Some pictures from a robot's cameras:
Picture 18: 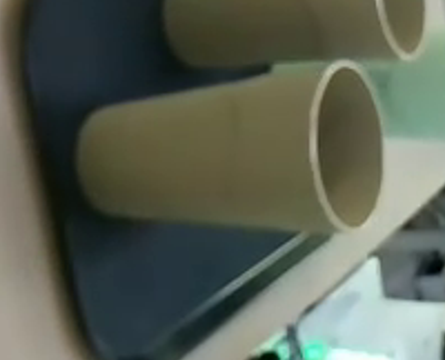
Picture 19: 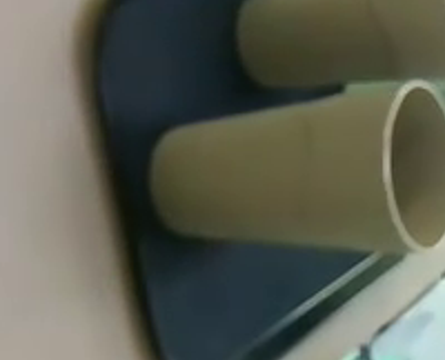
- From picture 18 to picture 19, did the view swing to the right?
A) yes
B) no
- B)
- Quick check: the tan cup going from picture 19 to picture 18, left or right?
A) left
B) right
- A)
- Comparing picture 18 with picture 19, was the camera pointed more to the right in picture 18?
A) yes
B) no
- A)
